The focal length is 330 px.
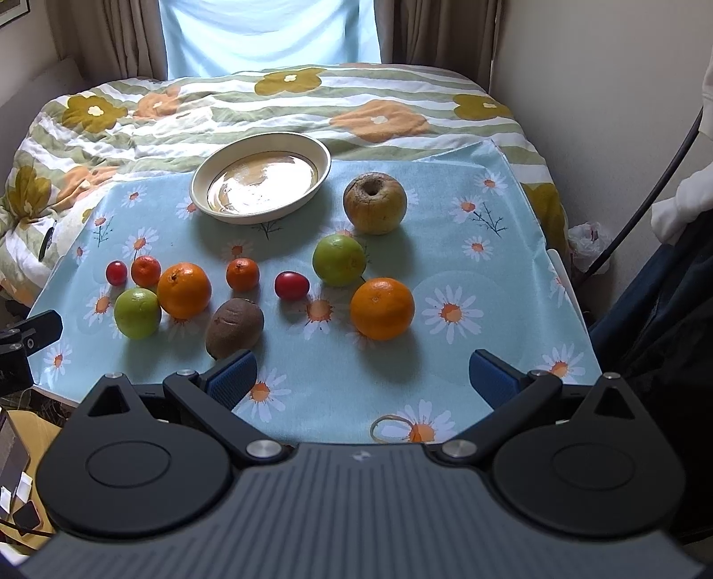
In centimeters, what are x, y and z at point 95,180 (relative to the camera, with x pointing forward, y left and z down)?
(78.7, 85.8, -30.7)

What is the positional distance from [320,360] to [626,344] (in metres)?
0.411

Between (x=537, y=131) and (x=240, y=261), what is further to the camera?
(x=537, y=131)

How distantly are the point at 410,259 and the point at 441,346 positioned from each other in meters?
0.108

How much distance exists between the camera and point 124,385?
0.232ft

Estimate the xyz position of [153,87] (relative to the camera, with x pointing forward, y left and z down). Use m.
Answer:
(1.145, 0.967, -0.875)

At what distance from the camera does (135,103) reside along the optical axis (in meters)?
1.054

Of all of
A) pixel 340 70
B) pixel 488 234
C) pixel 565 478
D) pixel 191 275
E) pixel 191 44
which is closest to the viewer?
pixel 565 478

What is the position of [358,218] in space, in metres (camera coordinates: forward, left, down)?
(0.354, 0.002, -0.061)

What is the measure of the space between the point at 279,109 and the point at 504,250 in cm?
87.3

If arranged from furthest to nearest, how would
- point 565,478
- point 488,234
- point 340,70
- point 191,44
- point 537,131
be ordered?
1. point 191,44
2. point 340,70
3. point 537,131
4. point 488,234
5. point 565,478

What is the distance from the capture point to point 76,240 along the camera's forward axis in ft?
1.174

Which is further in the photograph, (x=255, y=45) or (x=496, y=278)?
(x=255, y=45)

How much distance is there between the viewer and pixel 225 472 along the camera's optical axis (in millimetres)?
47

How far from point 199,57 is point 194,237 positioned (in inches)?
60.43

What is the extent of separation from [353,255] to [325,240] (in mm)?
31

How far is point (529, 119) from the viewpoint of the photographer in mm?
1034

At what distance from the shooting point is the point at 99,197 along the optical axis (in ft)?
2.323

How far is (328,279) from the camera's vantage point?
32.3 cm

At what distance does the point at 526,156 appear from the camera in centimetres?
75.1

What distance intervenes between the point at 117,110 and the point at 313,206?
1278 millimetres

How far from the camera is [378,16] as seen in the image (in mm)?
1161

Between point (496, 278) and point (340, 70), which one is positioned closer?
point (496, 278)
